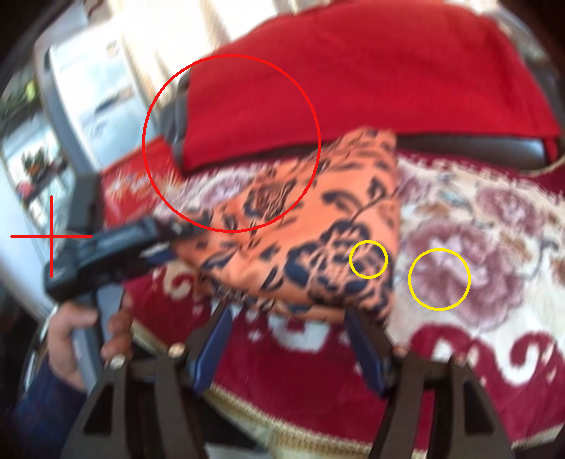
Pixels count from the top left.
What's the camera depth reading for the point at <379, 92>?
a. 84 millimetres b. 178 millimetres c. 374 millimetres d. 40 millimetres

c

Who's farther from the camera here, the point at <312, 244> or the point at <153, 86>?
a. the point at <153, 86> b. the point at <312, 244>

a

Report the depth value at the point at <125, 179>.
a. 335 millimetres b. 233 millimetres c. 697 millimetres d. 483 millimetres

d

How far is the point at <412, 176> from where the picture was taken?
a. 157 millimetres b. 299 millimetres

b

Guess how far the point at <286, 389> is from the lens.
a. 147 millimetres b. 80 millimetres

a

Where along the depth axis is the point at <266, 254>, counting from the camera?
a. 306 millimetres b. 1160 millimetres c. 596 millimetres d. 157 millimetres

d

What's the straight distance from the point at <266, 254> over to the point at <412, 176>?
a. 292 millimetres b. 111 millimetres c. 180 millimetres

a

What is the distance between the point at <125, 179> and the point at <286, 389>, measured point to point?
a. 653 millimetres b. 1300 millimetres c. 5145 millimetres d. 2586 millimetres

a

